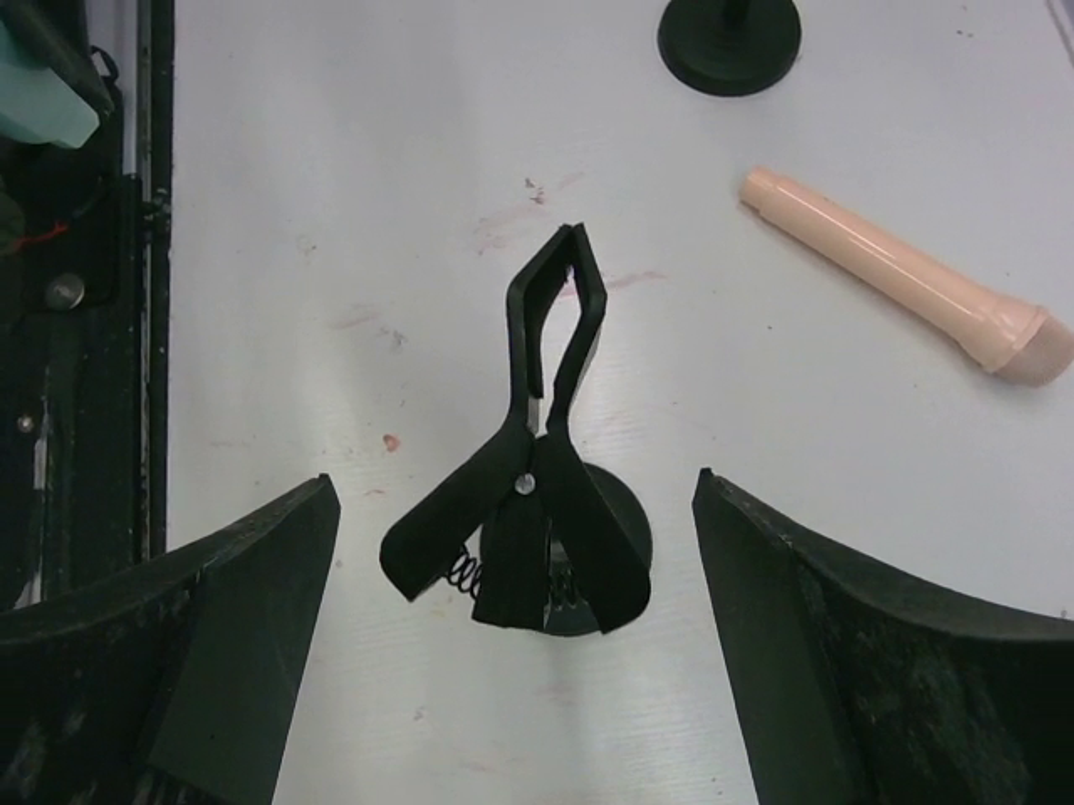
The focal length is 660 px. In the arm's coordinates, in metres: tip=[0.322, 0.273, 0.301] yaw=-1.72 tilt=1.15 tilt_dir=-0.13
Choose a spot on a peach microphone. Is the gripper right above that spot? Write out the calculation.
Peach microphone: at (1012, 336)
Where the gripper would land: (514, 493)
Gap right in the image ≈ 0.290 m
Gap up in the image ≈ 0.130 m
Image right, in the arm's axes = (cos(yaw), sin(yaw)) = (cos(-1.72), sin(-1.72)) = (-0.149, -0.989)
Image up, in the arm's axes = (-sin(yaw), cos(yaw)) = (0.989, -0.149)
Move = gap right × image right + gap up × image up = 0.290 × (-0.149, -0.989) + 0.130 × (0.989, -0.149) = (0.085, -0.306) m
Target = tip + move = (0.322, 0.273) + (0.085, -0.306) = (0.407, -0.033) m
Distance to move = √(0.085² + (-0.306)²) = 0.318 m
Lined up (within 0.02 m)? 0.318 ≥ 0.02, so no
